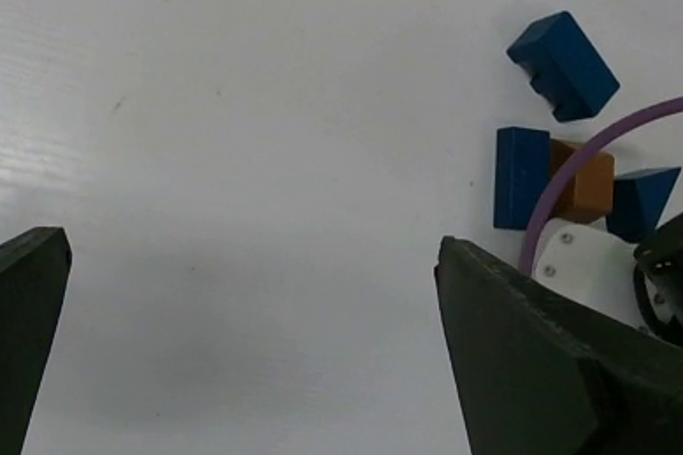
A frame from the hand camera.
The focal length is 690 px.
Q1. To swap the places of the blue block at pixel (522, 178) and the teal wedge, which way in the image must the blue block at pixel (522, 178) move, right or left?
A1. Right.

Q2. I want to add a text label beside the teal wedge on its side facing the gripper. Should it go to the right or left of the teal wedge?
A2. Left.

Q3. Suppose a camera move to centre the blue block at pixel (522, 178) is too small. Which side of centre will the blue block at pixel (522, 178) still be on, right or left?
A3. Right.

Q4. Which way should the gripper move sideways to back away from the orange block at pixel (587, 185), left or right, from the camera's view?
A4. Left.

